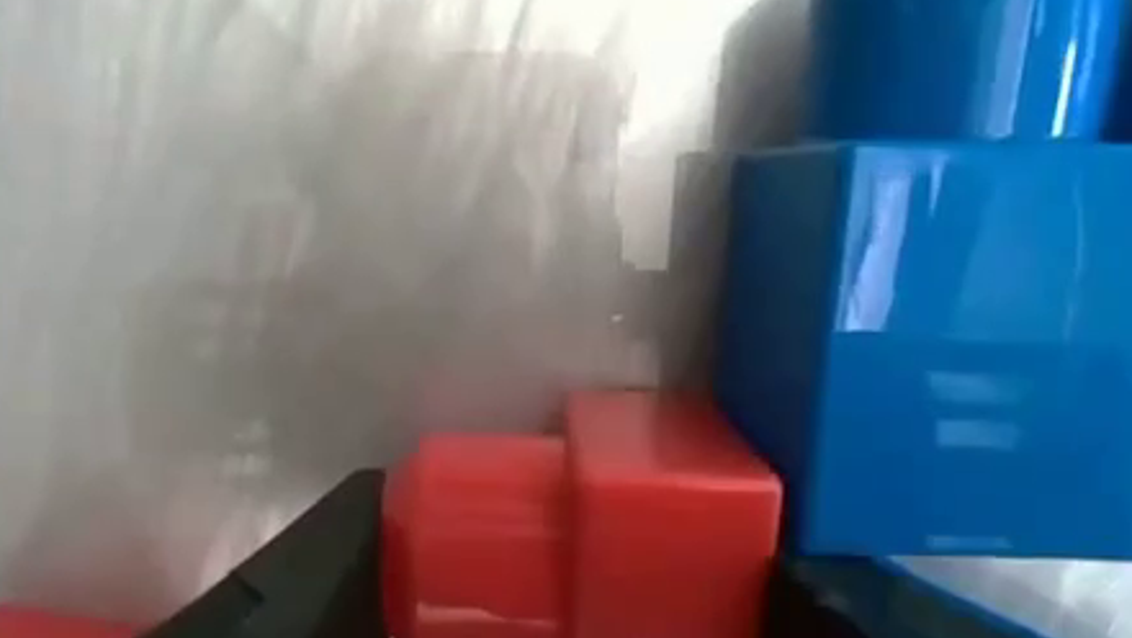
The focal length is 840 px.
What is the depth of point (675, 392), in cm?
11.0
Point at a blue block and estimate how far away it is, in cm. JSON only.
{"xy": [1002, 325], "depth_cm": 7.5}
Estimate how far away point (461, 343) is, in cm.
11.0
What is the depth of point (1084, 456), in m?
0.077
